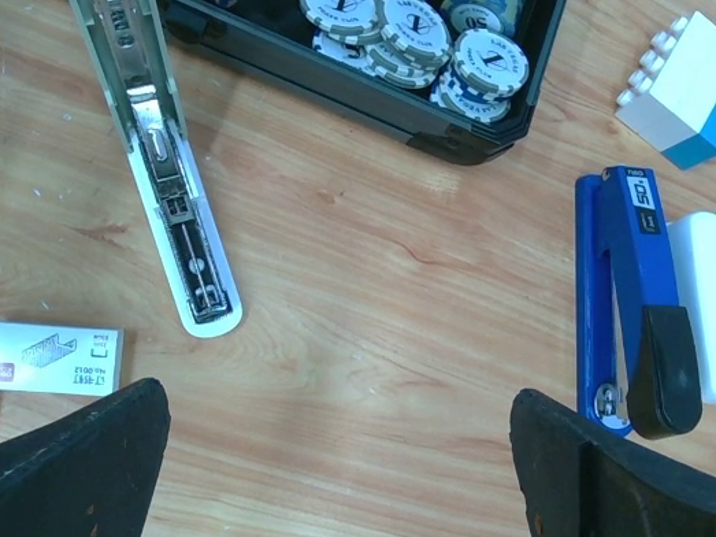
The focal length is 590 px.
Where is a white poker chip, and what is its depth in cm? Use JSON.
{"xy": [492, 66], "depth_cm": 28.7}
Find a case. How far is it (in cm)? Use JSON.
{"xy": [255, 36], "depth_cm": 26.2}
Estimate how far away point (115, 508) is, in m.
0.117
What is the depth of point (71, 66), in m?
0.287
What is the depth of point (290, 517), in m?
0.295
